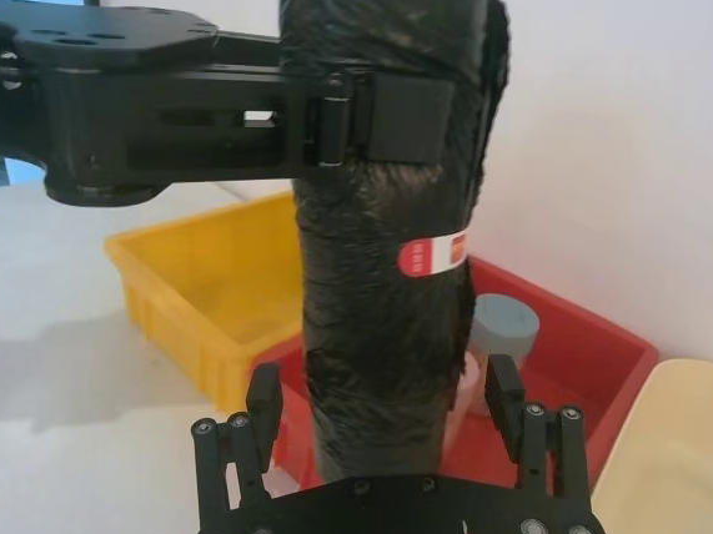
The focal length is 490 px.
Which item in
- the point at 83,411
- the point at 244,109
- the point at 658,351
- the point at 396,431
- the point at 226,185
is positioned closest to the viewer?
the point at 244,109

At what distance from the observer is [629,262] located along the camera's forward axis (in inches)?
14.05

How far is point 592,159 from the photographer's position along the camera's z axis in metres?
0.354

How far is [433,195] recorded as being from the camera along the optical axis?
0.120 metres

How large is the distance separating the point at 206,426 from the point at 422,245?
0.074m

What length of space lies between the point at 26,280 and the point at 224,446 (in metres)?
0.382

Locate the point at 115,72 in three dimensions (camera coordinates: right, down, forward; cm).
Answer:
(-4.8, -3.9, 9.9)

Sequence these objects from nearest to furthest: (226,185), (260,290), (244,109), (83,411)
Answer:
(244,109), (83,411), (260,290), (226,185)

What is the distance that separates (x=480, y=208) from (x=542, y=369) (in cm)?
14.5

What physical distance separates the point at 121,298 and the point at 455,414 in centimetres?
29.4

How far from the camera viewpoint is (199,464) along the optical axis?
4.68 inches

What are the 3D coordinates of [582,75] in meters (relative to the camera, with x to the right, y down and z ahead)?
(0.160, -0.136, 0.343)

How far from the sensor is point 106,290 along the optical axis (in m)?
0.420

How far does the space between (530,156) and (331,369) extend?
0.301 m

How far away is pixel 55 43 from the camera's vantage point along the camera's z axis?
0.313 ft

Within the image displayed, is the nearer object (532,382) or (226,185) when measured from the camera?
(532,382)

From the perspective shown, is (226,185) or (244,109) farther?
(226,185)

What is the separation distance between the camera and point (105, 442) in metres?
0.302

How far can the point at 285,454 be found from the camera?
0.287m

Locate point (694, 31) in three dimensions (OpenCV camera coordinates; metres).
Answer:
(0.206, -0.144, 0.293)

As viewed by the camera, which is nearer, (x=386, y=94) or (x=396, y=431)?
(x=386, y=94)

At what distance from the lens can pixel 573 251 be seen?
1.249ft

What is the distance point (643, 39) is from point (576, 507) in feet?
1.068
